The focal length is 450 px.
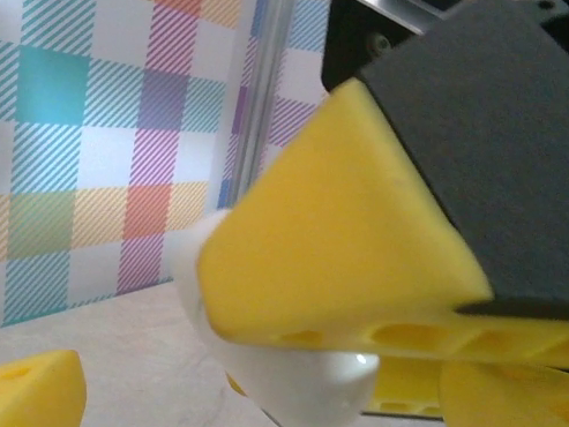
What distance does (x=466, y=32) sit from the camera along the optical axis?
0.068 metres

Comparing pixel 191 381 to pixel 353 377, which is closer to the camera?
pixel 353 377

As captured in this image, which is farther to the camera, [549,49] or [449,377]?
[449,377]

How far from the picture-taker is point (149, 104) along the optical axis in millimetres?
659

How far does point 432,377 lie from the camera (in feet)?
0.318

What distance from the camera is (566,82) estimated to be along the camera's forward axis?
6.3 centimetres

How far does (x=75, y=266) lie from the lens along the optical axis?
636mm

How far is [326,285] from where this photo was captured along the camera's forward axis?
0.195ft

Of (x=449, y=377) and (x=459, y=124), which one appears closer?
(x=459, y=124)

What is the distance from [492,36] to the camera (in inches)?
2.67

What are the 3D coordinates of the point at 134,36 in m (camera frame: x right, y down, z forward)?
(-0.205, -0.242, 0.601)

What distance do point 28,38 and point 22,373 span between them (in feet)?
1.745

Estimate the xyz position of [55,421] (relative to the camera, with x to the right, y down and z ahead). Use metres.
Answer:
(-0.043, 0.039, 0.082)

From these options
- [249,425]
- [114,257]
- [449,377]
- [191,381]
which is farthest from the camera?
[114,257]

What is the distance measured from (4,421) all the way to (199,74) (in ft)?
2.325

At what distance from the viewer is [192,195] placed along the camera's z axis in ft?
2.618

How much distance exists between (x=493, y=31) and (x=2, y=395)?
0.313ft

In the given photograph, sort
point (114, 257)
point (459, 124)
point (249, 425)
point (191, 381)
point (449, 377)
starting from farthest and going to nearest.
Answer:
1. point (114, 257)
2. point (191, 381)
3. point (249, 425)
4. point (449, 377)
5. point (459, 124)

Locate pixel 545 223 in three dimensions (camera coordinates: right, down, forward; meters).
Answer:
(0.031, 0.001, 0.055)

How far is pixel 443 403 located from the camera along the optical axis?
0.296 feet

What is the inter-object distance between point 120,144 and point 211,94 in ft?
0.644

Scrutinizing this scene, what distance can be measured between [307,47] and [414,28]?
70.9 centimetres

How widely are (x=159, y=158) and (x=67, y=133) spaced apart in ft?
0.540
